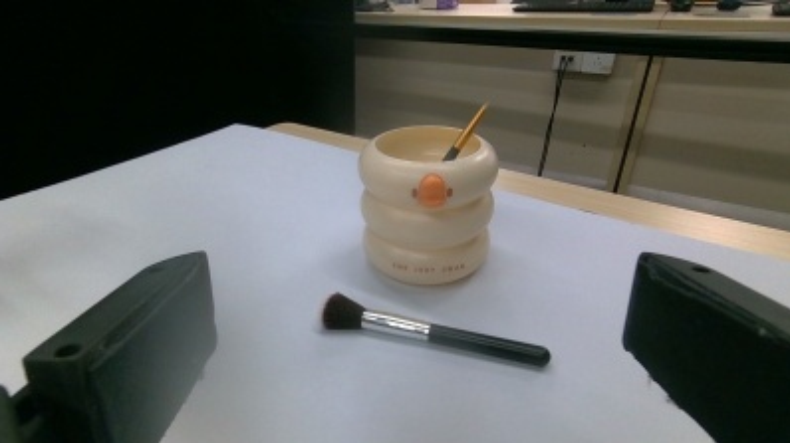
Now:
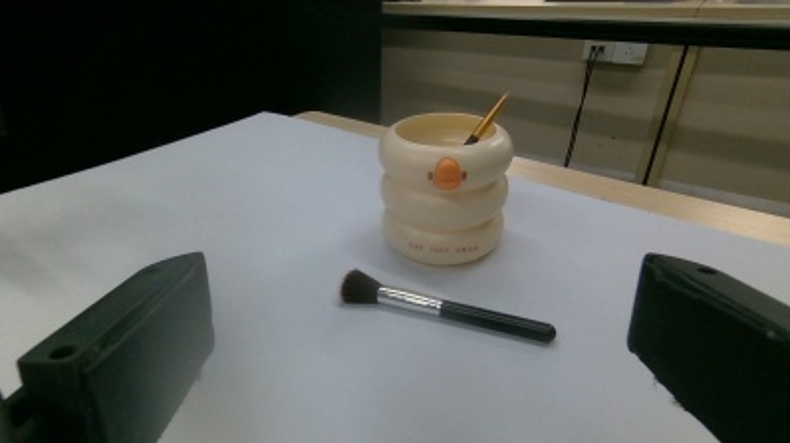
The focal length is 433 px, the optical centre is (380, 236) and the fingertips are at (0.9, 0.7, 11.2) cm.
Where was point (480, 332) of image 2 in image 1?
[472, 357]
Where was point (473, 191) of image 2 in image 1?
[458, 208]
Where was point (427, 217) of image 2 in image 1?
[411, 236]
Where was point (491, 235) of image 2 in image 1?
[477, 253]
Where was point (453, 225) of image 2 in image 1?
[438, 243]
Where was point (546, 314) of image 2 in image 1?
[538, 336]
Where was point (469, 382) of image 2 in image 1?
[463, 413]
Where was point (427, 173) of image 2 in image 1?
[411, 191]
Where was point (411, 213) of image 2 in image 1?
[395, 232]
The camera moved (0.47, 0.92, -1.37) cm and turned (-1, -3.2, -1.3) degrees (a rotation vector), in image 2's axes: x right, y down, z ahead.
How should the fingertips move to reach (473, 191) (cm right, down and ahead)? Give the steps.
In image 1: (458, 208)
Lens distortion: small
Without the rotation = (458, 208) rotated by (1, 3.2, 1.3) degrees = (484, 202)
Shift in x = 484 - 473 = 11 px
Pixels from centre = 484 - 380 = 104 px
Depth = (focal length · move right - pixels from centre · move ahead) / shift = (433 · 0.47 - 104 · (-1.37)) / 11 = (203.51 - (-142.48)) / 11 = 345.99 / 11 = 31.5 cm
Right of the camera = (x - centre x) · depth / focal length = (473 - 380) · 31.5 / 433 = 6.8 cm
Down from the camera = (y - centre y) · depth / focal length = (191 - 236) · 31.5 / 433 = -3.3 cm
From the fingertips = (right, down, depth) - fingertips = (6.8, -3.3, 31.5) - (0.9, 0.7, 11.2) = (5.9, -4.0, 20.3) cm
If I closed now, would that point be between the fingertips? no
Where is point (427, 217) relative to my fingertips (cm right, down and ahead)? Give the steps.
In image 1: (411, 236)
Lens distortion: small
Without the rotation = (411, 236) rotated by (1, 3.2, 1.3) degrees = (436, 229)
Shift in y = 229 - 217 = 12 px
Pixels from centre = 229 - 236 = -7 px
Depth = (focal length · move down - pixels from centre · move ahead) / shift = (433 · 0.92 - (-7) · (-1.37)) / 12 = (398.36 - 9.59) / 12 = 388.77 / 12 = 32.4 cm
Right of the camera = (x - centre x) · depth / focal length = (427 - 380) · 32.4 / 433 = 3.5 cm
Down from the camera = (y - centre y) · depth / focal length = (217 - 236) · 32.4 / 433 = -1.4 cm
From the fingertips = (right, down, depth) - fingertips = (3.5, -1.4, 32.4) - (0.9, 0.7, 11.2) = (2.6, -2.1, 21.2) cm
If I closed now, would that point be between the fingertips? no
